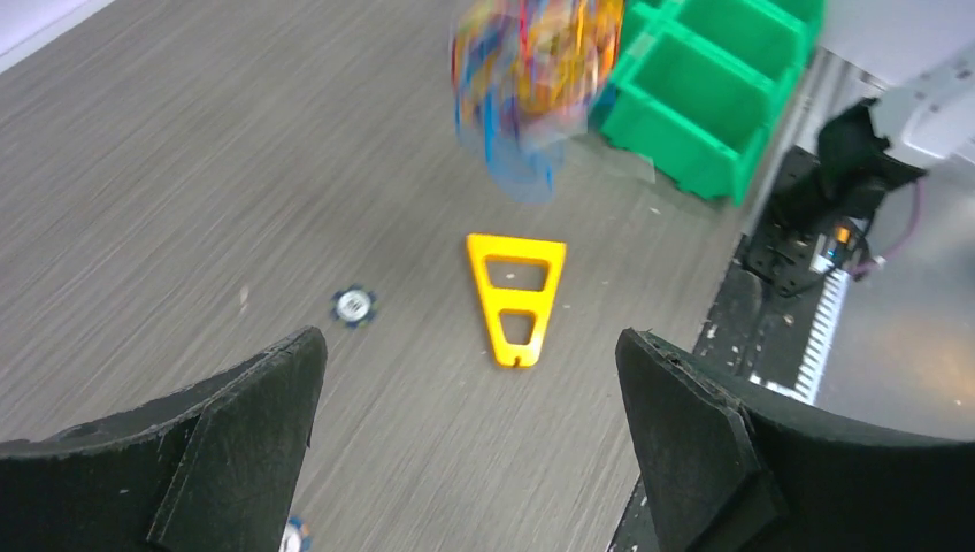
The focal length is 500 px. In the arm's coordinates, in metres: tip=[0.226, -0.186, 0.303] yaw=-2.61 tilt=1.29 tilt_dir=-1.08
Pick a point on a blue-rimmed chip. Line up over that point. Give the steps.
Blue-rimmed chip: pixel (353, 301)
Spot straight below the gripper: (428, 441)
Gap right in the image ~ -0.073 m
Gap up in the image ~ 0.117 m
Image right, in the arm's axes = (cos(yaw), sin(yaw)) = (cos(-2.61), sin(-2.61)) = (-0.862, -0.507)
Image up, in the arm's axes = (-sin(yaw), cos(yaw)) = (0.507, -0.862)
Move = gap right * image right + gap up * image up = -0.073 * (-0.862, -0.507) + 0.117 * (0.507, -0.862) = (0.122, -0.064) m
Target = tip + move = (0.226, -0.186) + (0.122, -0.064) = (0.348, -0.250) m
Length of the move = sqrt(0.122**2 + (-0.064)**2) = 0.138 m
Lined up before moving (within 0.02 m)? 0.138 >= 0.02, so no
